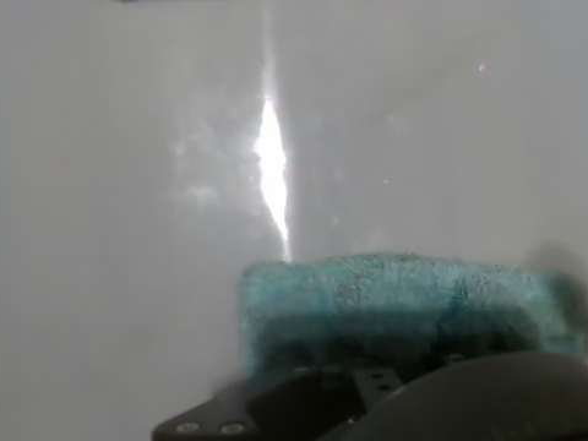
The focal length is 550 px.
I need the actual distance from the spot at (299, 212) to the spot at (232, 64), not the on-screen one. Answer in a sentence.
They're about 0.068 meters apart.
Are the camera and the spot at (549, 278) more than 0.5 meters apart? Reply YES or NO.
NO
Find the distance between the spot at (299, 212) and the camera. Answer in a sentence.
It's roughly 0.229 meters from the lens.
Estimate the distance between the camera and the spot at (232, 64). Tell me briefly.
Somewhere near 0.232 meters.
Quick one: depth of the spot at (446, 39)? Tell me briefly.
Approximately 0.235 meters.
Let me check the distance from the spot at (341, 174) to the spot at (534, 119). Answer in a sentence.
I'd say 0.085 meters.
The spot at (534, 119) — depth? Answer in a sentence.
The camera is 0.234 meters from the spot at (534, 119).
Depth to the spot at (341, 174), please. Tell me briefly.
Somewhere near 0.231 meters.
